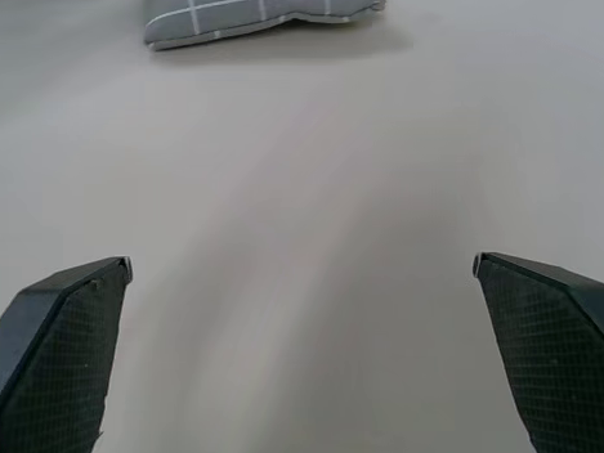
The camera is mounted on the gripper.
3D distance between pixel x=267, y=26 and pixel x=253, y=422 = 20.4 centimetres
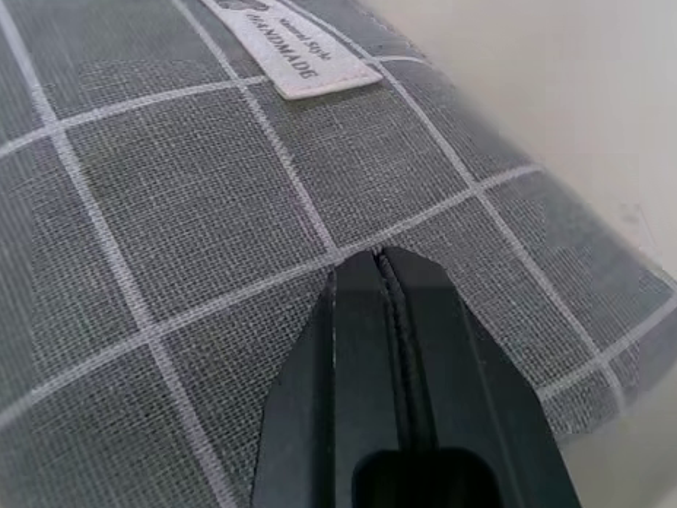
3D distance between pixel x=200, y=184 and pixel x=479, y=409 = 6.3 centimetres
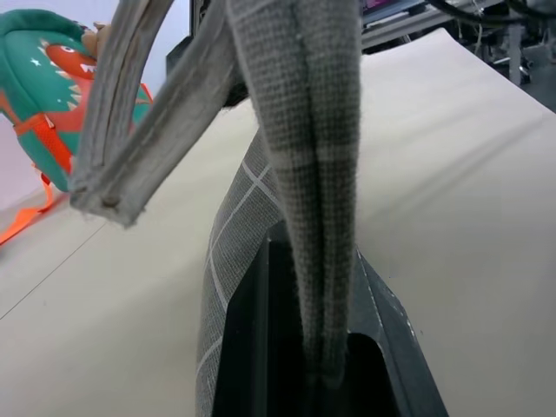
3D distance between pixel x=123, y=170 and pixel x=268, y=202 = 4.1 centimetres
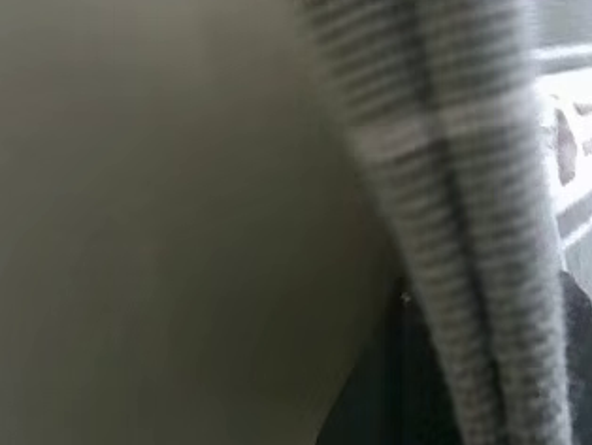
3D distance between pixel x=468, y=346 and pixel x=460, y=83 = 2.1 centimetres
